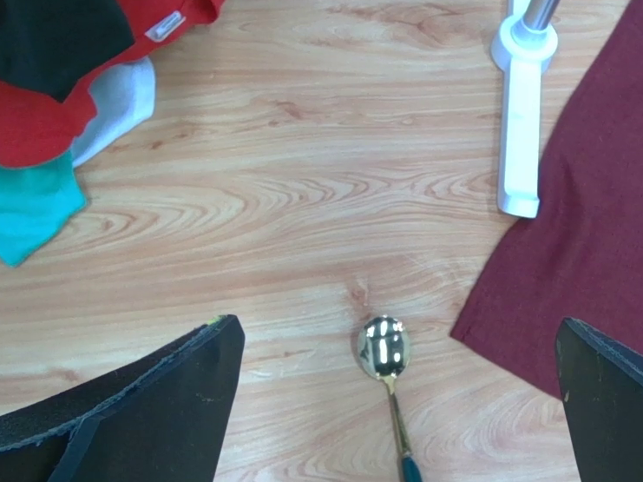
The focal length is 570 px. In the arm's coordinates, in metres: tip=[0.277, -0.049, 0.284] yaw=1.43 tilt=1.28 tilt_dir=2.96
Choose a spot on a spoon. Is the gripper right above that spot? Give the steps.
Spoon: pixel (383, 340)
Going straight down, the gripper lands at: (347, 438)
Error right in the picture: about 0.021 m
Error up in the picture: about 0.067 m
Picture right, in the arm's axes = (cos(yaw), sin(yaw)) = (cos(1.43), sin(1.43)) = (0.140, 0.990)
Picture up, in the arm's axes = (-sin(yaw), cos(yaw)) = (-0.990, 0.140)
Move = error right * picture right + error up * picture up = 0.021 * (0.140, 0.990) + 0.067 * (-0.990, 0.140) = (-0.063, 0.030) m
Target = tip + move = (0.277, -0.049) + (-0.063, 0.030) = (0.214, -0.019) m
Length of the move = sqrt((-0.063)^2 + 0.030^2) = 0.070 m
Lined up (within 0.02 m)? 0.070 >= 0.02, so no
